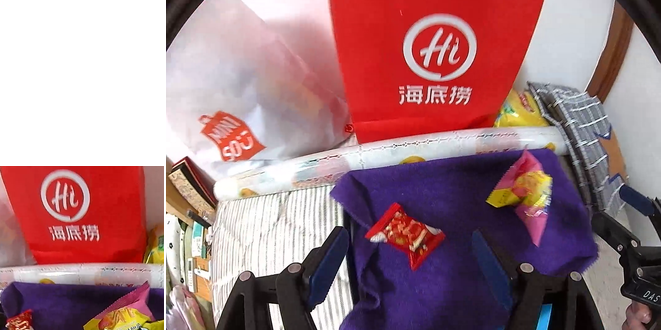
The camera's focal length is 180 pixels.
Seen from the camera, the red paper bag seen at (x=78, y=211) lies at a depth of 272 mm.
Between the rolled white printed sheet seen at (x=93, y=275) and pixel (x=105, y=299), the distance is 40 mm.
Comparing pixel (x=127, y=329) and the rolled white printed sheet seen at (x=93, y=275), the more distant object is the rolled white printed sheet seen at (x=93, y=275).
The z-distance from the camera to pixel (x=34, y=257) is 380 mm.
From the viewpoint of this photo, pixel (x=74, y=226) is 293 mm away.
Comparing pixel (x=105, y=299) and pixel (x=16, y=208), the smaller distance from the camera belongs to pixel (x=105, y=299).
